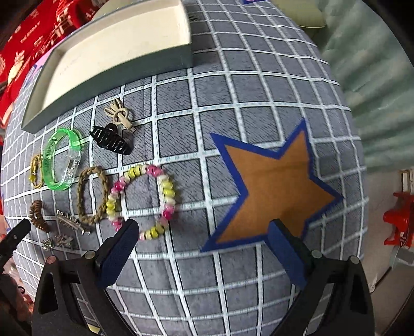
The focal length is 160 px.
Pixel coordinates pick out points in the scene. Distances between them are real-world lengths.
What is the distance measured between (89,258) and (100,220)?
0.088m

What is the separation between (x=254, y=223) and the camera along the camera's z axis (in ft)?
0.435

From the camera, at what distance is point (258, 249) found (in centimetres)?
13.0

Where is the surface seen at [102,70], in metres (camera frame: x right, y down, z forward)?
(-0.102, -0.108, 0.110)

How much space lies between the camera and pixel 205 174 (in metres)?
0.137

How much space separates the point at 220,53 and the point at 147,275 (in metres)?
0.256

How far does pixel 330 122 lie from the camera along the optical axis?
0.139 meters

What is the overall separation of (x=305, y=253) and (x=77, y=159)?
0.217 meters

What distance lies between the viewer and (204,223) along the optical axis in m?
0.133

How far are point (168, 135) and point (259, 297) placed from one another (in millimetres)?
188

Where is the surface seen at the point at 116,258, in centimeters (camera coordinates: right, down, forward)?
(-5.1, 4.8, 7.5)

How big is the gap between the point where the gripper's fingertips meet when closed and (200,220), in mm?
6

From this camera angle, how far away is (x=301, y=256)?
0.212ft

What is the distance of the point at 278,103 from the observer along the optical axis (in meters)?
0.142

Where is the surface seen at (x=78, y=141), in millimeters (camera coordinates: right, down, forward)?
(-144, -41, 139)

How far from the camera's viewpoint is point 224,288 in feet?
0.417

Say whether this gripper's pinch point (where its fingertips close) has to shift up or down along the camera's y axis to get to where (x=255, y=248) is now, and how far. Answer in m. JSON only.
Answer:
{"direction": "down", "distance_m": 0.029}

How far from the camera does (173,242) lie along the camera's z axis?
0.132 m

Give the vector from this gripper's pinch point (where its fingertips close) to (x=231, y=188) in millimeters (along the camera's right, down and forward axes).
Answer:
(24, -26, 6)

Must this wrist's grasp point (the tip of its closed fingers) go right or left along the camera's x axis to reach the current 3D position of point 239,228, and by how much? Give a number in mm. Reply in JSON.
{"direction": "right", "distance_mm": 31}

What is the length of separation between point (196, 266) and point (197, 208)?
0.055 m
